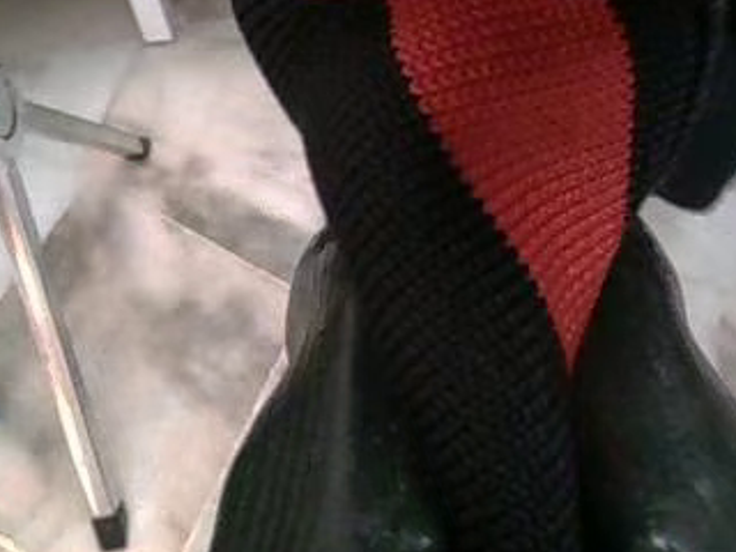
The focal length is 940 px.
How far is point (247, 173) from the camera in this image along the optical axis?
102.7cm

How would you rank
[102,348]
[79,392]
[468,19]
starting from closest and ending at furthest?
[468,19], [79,392], [102,348]

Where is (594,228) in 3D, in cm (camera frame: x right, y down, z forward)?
(1.5, -0.3, 6.1)

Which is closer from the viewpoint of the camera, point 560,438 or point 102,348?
point 560,438

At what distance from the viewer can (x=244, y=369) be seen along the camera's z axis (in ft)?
2.91

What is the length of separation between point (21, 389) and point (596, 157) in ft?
3.00

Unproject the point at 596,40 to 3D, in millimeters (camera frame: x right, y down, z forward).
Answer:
(14, -15, 57)

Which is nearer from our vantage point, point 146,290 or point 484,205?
point 484,205

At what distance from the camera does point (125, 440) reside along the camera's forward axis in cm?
85.8

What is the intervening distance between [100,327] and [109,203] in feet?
0.53

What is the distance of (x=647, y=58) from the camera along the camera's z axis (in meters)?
0.06

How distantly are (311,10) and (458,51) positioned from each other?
0.038ft

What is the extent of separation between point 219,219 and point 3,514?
13.58 inches

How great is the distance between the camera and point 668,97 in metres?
0.06

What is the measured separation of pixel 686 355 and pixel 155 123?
1.07 meters

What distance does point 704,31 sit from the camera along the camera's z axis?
0.194 ft

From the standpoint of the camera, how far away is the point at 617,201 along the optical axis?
6.1 centimetres

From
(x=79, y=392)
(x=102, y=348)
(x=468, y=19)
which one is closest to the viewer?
(x=468, y=19)

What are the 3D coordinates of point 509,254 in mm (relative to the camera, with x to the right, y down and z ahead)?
(9, -1, 59)

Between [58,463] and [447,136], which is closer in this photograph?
[447,136]

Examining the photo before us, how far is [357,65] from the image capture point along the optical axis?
6.0 centimetres

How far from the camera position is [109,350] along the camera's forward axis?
2.991 feet

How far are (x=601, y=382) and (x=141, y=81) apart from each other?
1.14 meters
